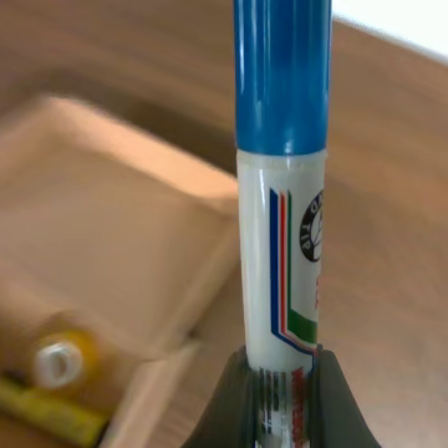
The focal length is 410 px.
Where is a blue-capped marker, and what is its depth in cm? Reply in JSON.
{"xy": [281, 26], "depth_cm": 6.0}
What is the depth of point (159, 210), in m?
0.338
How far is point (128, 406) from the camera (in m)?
0.262
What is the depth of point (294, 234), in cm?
7.0
